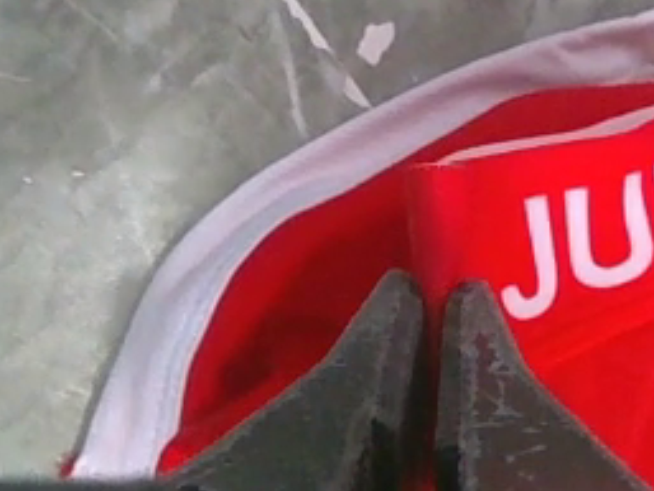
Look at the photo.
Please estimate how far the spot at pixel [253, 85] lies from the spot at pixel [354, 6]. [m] 0.025
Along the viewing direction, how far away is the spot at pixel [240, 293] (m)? 0.213
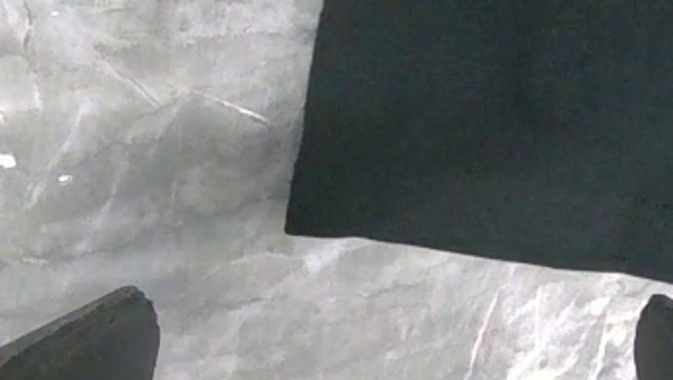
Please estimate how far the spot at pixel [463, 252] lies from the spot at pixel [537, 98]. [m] 0.042
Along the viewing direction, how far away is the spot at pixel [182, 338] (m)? 0.196
